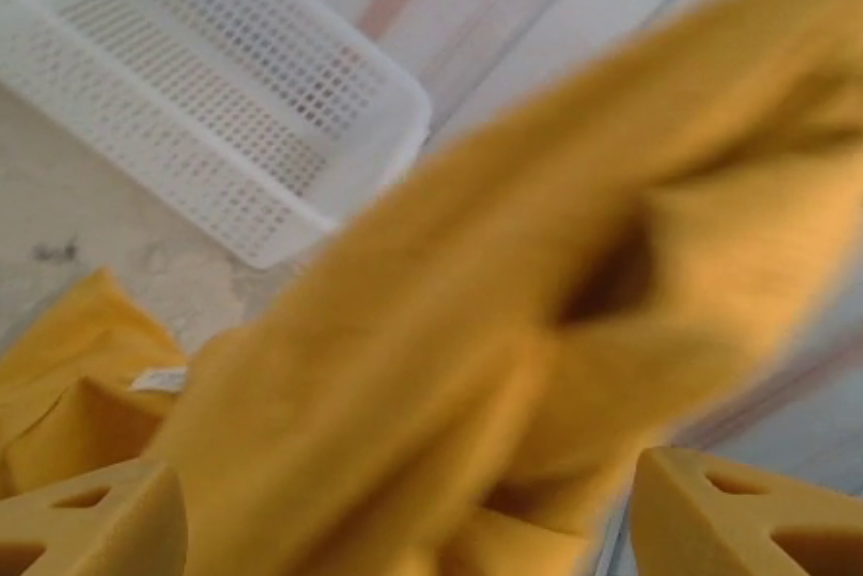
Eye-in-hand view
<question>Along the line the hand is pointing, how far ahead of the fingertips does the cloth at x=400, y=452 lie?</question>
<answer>0.8 in.</answer>
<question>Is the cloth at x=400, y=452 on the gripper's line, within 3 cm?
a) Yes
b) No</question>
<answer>a)</answer>
